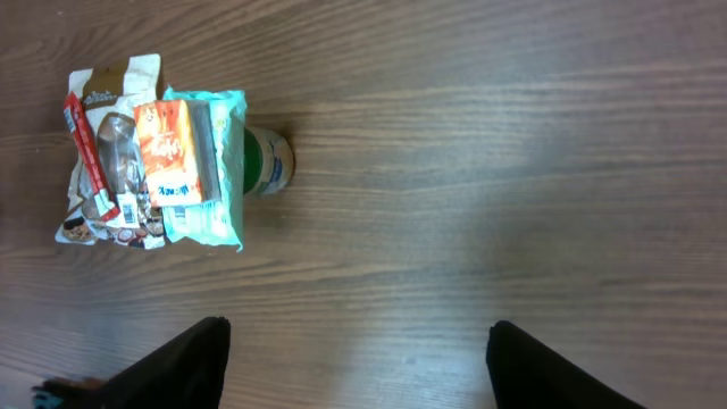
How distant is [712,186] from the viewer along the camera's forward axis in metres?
0.266

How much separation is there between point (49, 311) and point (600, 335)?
27.55 inches

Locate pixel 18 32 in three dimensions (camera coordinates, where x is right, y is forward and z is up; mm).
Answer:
(-473, 507, 236)

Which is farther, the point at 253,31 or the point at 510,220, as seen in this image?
the point at 253,31

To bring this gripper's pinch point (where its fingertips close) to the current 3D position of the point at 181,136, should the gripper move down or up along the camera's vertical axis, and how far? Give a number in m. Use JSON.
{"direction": "up", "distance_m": 0.082}

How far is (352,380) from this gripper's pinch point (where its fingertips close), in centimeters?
32.0

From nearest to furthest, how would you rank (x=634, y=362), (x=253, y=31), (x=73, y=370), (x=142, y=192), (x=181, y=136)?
(x=181, y=136) → (x=634, y=362) → (x=253, y=31) → (x=142, y=192) → (x=73, y=370)

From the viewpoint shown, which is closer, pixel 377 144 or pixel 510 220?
pixel 510 220

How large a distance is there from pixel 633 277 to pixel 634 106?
0.133 m

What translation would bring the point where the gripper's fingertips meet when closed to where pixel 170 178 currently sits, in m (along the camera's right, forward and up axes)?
(-0.140, 0.176, 0.053)

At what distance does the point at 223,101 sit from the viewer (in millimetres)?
274

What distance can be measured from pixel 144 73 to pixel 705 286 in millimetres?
572

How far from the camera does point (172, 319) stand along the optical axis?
45.8 centimetres

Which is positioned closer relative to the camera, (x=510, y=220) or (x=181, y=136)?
(x=181, y=136)

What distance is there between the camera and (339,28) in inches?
13.86

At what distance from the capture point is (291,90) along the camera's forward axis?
37.5 cm

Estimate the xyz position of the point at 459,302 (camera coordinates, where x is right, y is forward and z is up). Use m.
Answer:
(0.091, 0.336, -0.091)

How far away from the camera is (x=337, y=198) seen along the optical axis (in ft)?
1.205

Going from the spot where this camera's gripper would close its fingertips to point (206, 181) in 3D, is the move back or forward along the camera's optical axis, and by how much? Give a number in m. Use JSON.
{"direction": "forward", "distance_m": 0.175}

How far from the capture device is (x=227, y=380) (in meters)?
0.436

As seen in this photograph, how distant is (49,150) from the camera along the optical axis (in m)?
0.506

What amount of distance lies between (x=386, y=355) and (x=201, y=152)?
9.98 inches

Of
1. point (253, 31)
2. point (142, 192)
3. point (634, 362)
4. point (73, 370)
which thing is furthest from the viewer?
point (73, 370)

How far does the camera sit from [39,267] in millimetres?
537

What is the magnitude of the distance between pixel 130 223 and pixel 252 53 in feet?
0.791

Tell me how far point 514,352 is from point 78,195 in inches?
21.68

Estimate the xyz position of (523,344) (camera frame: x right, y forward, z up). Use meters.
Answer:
(0.034, 0.077, -0.030)
